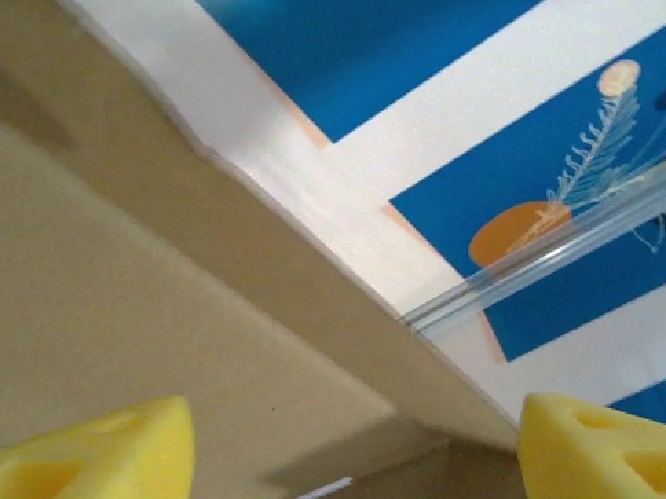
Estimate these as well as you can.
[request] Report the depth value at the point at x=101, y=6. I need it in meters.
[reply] 0.443 metres
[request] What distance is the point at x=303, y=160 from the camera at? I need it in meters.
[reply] 0.613 metres
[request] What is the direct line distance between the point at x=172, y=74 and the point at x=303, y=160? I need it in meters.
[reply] 0.173 metres
